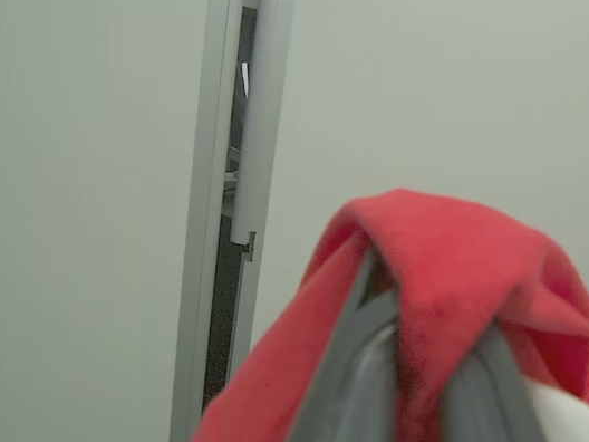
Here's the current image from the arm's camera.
Report the depth value at point (30, 137). Answer in mm. Format: JSON -> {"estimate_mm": 540}
Report the depth value at point (2, 423). Answer in mm. Format: JSON -> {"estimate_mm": 598}
Report the depth value at point (28, 288). Answer in mm. Format: JSON -> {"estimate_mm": 572}
Report the depth value at point (156, 418). Answer in mm. Format: JSON -> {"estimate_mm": 639}
